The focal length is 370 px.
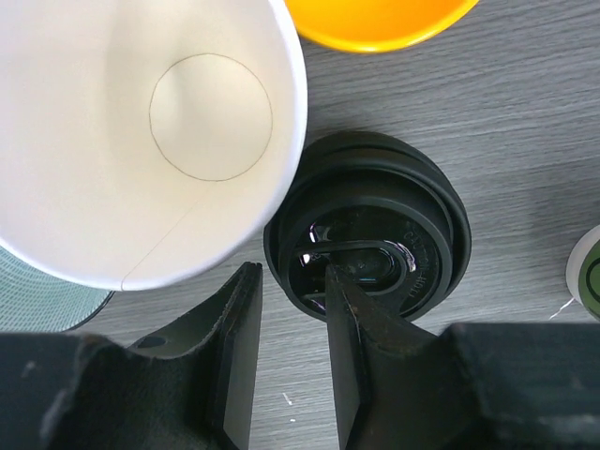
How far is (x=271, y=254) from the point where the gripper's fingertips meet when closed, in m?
0.016

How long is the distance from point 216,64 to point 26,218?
0.118 metres

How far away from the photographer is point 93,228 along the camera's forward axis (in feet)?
0.337

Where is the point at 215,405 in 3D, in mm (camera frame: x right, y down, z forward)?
(-15, 32, 65)

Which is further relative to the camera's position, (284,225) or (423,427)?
(284,225)

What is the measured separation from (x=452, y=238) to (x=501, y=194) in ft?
0.264

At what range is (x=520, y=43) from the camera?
0.192 metres

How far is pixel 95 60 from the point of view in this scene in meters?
0.127

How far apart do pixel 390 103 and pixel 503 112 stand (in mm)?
63

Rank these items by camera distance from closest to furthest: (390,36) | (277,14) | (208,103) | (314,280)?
(277,14)
(390,36)
(314,280)
(208,103)

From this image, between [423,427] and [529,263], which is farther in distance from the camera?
[529,263]

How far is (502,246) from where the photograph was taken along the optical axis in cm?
21.9

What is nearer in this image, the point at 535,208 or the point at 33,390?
the point at 33,390

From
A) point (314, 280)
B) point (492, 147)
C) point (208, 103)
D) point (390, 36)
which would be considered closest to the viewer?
point (390, 36)

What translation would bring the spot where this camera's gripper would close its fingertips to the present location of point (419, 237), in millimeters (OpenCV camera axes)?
(51, -14, -2)

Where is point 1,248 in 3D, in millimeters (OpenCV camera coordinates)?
(-157, 11, 190)

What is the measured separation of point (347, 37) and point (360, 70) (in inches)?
2.24

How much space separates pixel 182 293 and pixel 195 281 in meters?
0.012

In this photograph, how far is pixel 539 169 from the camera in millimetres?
208

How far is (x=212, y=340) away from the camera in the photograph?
75mm

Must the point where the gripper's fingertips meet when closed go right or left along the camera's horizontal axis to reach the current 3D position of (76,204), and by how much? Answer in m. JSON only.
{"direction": "left", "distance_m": 0.061}

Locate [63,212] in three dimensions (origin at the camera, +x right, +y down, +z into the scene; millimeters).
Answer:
(-65, -4, 100)

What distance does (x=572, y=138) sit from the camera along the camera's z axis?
204 millimetres

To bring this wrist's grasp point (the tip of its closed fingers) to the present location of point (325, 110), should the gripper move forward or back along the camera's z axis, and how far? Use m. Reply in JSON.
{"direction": "forward", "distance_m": 0.052}

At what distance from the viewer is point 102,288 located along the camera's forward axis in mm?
89

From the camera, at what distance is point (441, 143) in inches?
8.07

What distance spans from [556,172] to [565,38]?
7.0 cm
